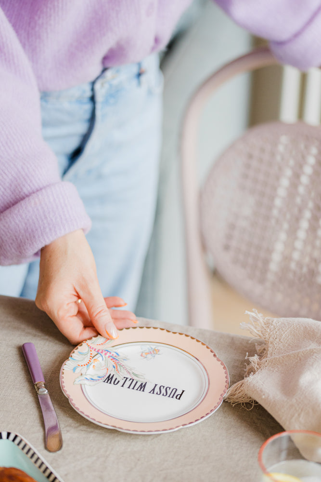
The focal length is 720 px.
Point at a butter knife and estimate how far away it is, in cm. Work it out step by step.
Position in the image: (43, 399)
Opposite edges: (28, 343), (57, 450)
Span in pixels = √((57 − 28)² + (450 − 343)²) = 111 px
Real span ≈ 13.9 cm
Depth = focal length × real span / span in pixels = 720 × 13.9 / 111 = 90.2 cm
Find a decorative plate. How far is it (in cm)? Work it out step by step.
Position in the image: (144, 380)
Opposite edges: (60, 379), (227, 381)
Span in pixels = √((227 − 60)² + (381 − 379)²) = 167 px
Real span ≈ 21.9 cm
Depth = focal length × real span / span in pixels = 720 × 21.9 / 167 = 94.4 cm
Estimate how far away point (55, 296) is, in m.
1.03
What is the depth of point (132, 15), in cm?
132.1
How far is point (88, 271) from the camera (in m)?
1.05
